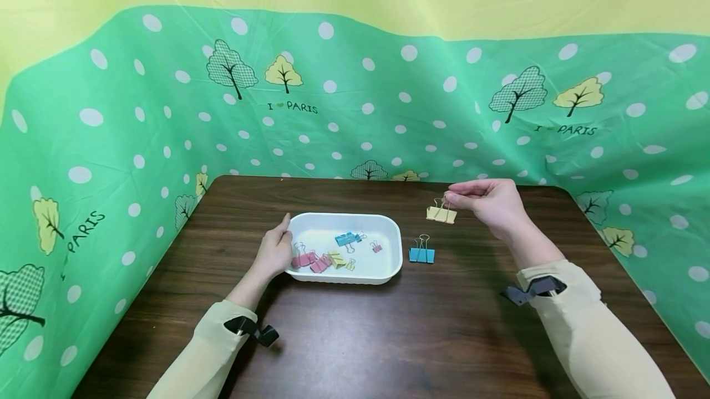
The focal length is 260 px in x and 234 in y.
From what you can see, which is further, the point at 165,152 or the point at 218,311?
the point at 165,152

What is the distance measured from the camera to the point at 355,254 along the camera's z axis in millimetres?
578

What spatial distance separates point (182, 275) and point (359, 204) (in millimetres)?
440

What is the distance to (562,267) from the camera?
338 mm

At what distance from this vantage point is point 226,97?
57.4cm

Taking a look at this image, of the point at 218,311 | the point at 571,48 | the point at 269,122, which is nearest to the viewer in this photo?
the point at 218,311

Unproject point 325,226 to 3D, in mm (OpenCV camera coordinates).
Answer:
(-47, 69, 605)

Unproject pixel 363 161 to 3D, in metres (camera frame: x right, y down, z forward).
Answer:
(0.048, -0.113, 0.689)

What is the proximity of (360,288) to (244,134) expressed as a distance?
495mm

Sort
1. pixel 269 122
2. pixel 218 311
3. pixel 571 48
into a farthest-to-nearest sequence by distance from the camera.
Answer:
1. pixel 269 122
2. pixel 571 48
3. pixel 218 311

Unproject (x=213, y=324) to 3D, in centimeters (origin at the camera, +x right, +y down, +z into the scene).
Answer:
(-19.6, 20.5, 38.3)

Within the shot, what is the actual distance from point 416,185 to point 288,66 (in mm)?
472

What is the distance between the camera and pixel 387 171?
709mm

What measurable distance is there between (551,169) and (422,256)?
1.390 ft

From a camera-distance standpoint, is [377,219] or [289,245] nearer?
[289,245]

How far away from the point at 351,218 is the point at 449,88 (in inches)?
13.73

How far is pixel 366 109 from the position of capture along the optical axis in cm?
56.2

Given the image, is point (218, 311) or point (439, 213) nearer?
point (218, 311)

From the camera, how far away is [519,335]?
0.45 metres

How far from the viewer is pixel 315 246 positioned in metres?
0.59

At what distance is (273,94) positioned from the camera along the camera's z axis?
21.94 inches

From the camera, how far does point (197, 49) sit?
49.3 centimetres

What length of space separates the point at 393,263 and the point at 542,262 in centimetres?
26.0
